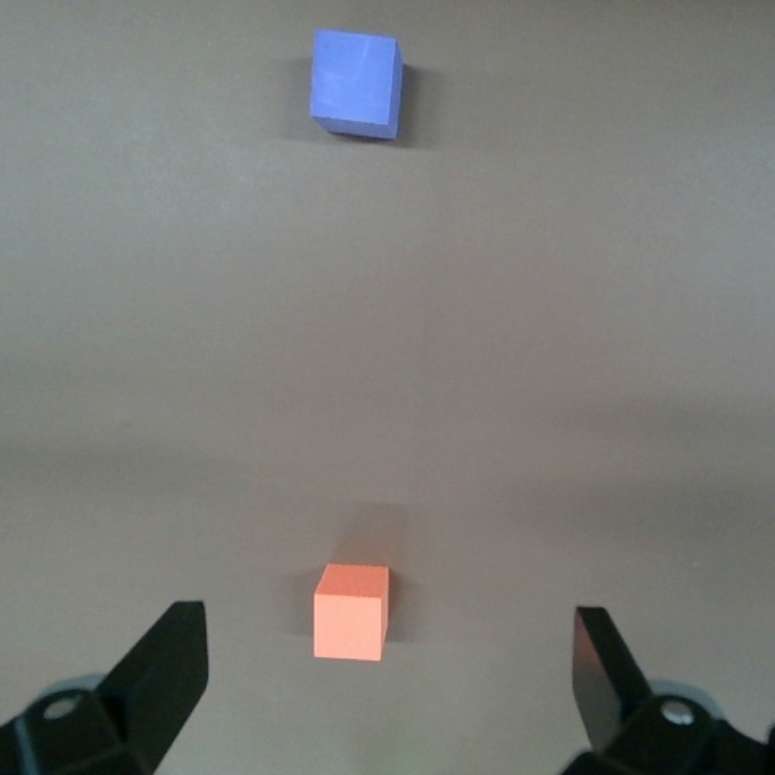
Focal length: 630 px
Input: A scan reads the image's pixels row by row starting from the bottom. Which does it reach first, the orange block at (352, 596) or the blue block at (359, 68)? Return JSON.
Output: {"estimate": "the orange block"}
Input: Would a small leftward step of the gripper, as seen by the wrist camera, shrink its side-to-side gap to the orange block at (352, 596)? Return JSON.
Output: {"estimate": "yes"}
